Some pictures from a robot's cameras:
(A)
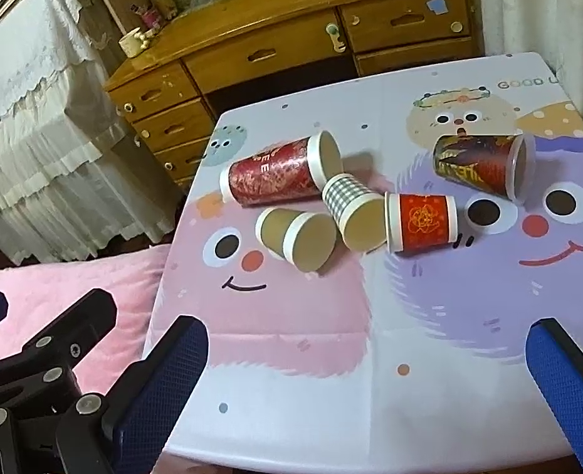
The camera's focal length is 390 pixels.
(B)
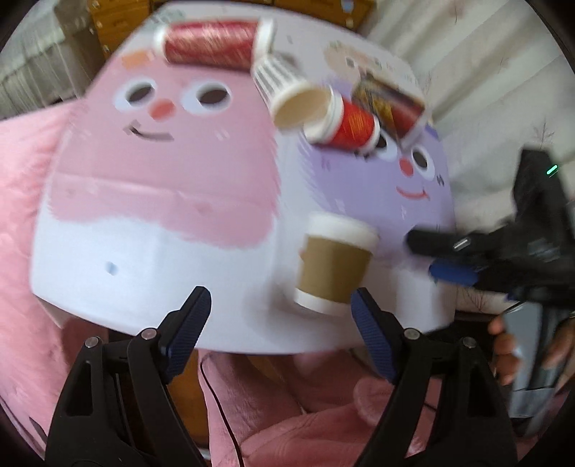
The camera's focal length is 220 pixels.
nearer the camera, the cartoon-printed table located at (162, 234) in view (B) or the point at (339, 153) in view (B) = cartoon-printed table located at (162, 234) in view (B)
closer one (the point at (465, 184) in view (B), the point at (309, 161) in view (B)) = point at (309, 161) in view (B)
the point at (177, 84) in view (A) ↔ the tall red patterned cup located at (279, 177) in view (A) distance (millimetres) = 1136
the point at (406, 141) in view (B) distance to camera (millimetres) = 324
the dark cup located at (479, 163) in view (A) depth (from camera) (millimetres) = 463
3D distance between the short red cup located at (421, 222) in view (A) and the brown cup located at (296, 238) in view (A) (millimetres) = 161
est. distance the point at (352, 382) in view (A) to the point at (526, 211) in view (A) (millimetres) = 328
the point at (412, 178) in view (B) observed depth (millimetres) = 356
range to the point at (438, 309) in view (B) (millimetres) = 326
